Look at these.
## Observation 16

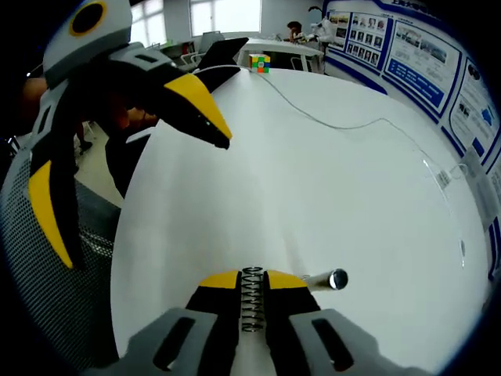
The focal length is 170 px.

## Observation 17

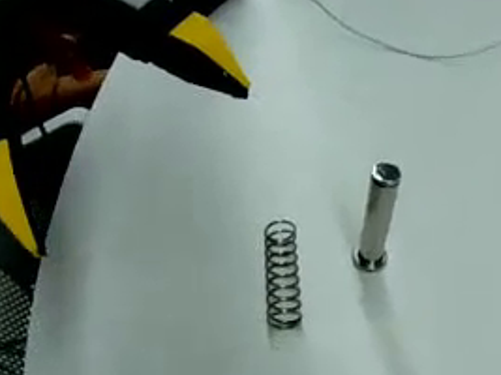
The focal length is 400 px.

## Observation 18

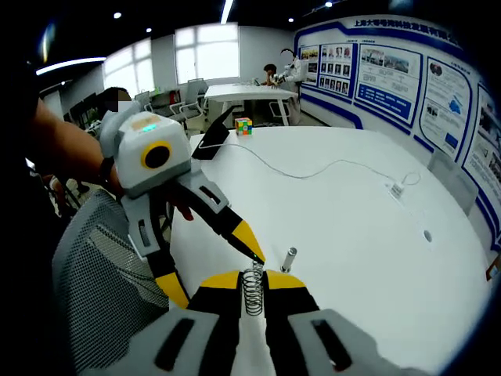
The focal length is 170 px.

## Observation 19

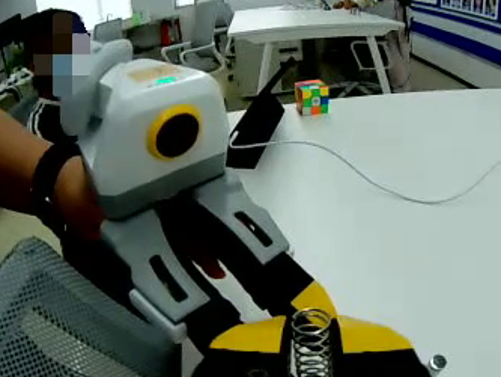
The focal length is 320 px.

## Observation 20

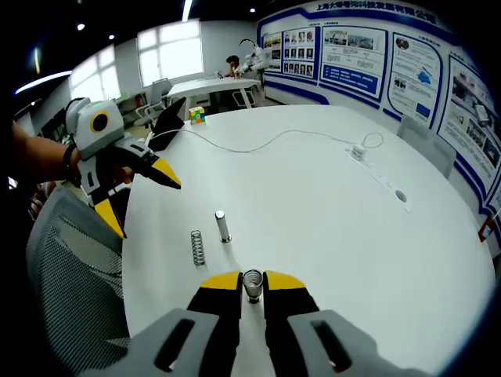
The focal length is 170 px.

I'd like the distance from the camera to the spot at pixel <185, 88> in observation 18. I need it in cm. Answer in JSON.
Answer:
{"value_cm": 334.6}
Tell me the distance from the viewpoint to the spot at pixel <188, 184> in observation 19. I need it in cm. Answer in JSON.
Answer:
{"value_cm": 17.9}
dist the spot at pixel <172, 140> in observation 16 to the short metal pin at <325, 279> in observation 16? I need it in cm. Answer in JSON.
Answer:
{"value_cm": 23.9}
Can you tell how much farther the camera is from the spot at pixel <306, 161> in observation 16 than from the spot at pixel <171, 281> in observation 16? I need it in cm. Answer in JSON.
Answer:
{"value_cm": 7.8}
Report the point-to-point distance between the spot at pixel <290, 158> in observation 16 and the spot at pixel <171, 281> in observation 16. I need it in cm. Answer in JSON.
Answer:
{"value_cm": 18.1}
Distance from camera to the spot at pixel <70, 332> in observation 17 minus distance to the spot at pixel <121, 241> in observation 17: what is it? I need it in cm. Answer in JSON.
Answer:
{"value_cm": -3.7}
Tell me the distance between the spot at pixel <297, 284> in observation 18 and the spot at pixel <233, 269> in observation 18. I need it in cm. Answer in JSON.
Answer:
{"value_cm": 17.8}
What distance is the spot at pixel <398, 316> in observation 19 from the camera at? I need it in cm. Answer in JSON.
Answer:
{"value_cm": 24.9}
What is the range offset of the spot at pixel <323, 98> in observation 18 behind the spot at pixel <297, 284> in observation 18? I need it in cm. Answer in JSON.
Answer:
{"value_cm": 282.8}
